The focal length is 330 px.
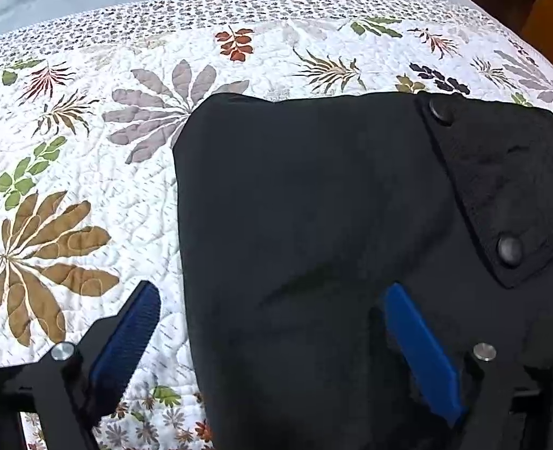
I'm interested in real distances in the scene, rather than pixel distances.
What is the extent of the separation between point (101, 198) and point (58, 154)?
83mm

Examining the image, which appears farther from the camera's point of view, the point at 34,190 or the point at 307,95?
the point at 307,95

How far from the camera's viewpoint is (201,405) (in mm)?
166

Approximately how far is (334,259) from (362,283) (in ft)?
0.054

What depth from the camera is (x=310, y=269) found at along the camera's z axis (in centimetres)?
14.5

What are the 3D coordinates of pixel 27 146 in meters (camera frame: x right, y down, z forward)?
(-0.256, -0.075, 0.261)

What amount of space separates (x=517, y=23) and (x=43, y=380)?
2161 millimetres

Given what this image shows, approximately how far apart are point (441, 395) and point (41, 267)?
250mm

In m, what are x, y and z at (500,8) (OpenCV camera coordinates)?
(1.332, -1.231, 1.279)

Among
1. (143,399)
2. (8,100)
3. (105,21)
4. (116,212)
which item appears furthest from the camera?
(105,21)

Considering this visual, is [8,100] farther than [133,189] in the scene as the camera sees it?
Yes

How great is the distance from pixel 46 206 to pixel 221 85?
0.706 feet

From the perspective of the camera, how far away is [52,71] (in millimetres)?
341

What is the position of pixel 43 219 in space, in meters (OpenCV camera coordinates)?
(-0.188, -0.001, 0.219)

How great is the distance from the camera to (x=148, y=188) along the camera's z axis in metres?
0.248

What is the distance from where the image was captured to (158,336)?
0.186 m

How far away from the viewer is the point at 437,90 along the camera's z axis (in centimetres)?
34.2

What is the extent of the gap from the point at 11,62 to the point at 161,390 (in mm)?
539

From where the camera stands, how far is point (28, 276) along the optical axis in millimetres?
191

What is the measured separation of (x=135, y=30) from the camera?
1.327 feet

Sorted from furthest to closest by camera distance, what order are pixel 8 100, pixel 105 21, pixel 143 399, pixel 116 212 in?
pixel 105 21 → pixel 8 100 → pixel 116 212 → pixel 143 399

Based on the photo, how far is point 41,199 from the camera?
0.752ft

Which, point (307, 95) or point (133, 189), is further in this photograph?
point (307, 95)
